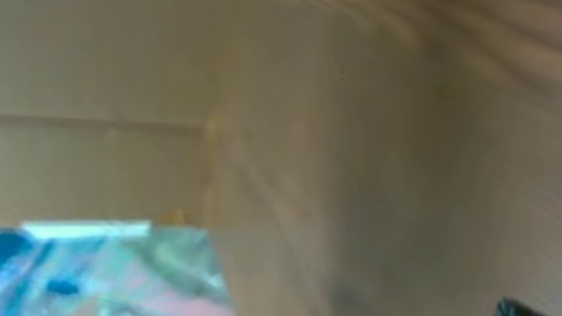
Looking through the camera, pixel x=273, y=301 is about 531 mm away.
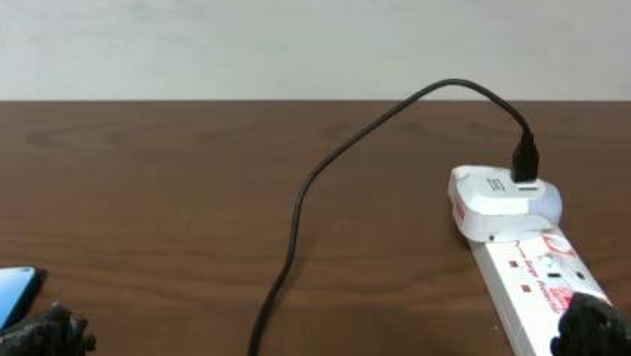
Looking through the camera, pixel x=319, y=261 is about 362 mm away.
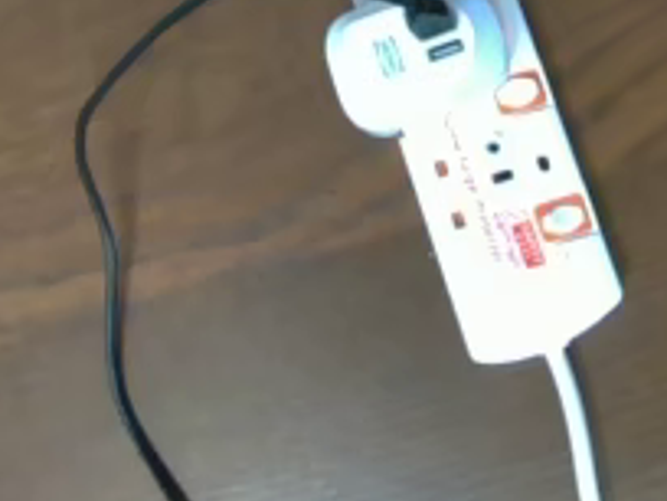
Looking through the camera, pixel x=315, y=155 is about 478 mm away.
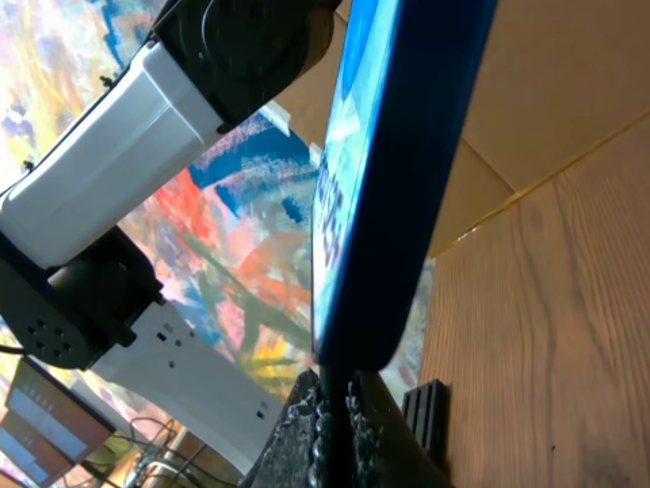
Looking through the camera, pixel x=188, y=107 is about 212 mm away.
